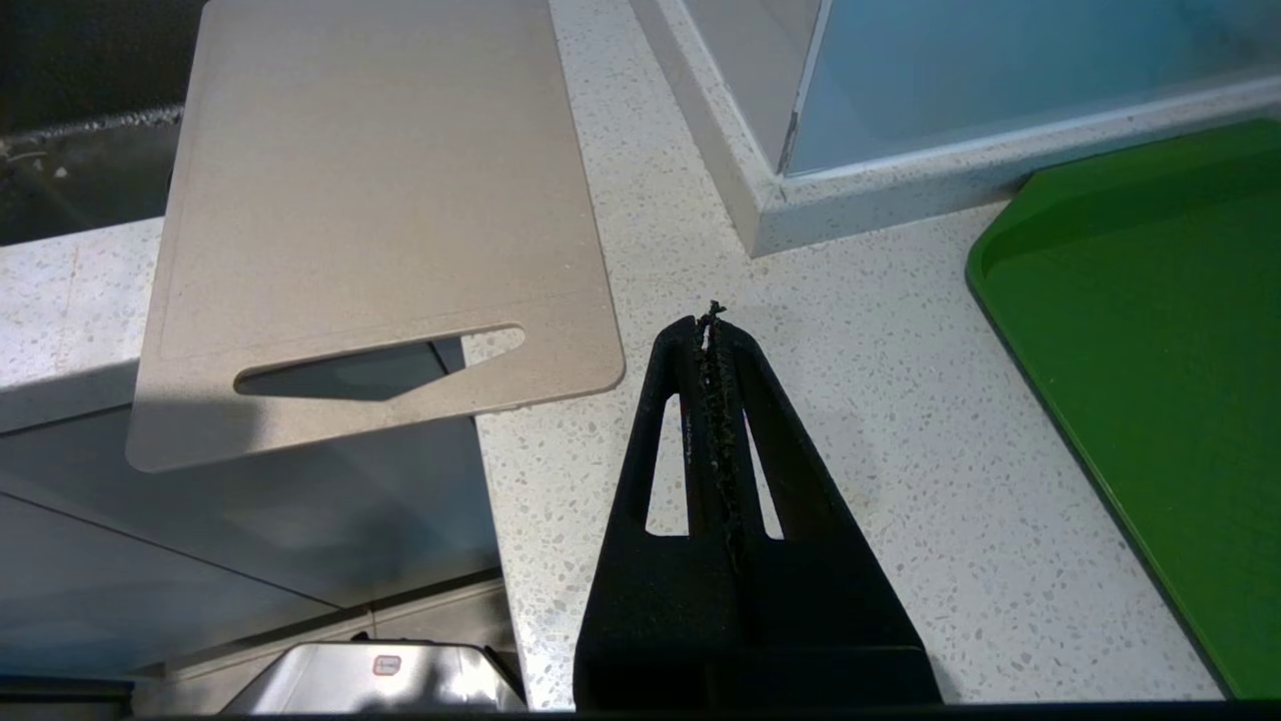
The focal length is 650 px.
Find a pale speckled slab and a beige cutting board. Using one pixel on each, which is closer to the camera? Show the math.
Pale speckled slab: at (1029, 597), depth ~ 28.1 cm
Beige cutting board: at (380, 223), depth ~ 37.7 cm
Depths: 28.1 < 37.7
Closer to the camera: pale speckled slab
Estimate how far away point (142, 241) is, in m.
0.373
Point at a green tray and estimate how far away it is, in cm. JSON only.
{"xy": [1123, 271], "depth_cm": 37.1}
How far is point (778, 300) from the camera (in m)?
0.354
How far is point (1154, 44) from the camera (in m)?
0.329
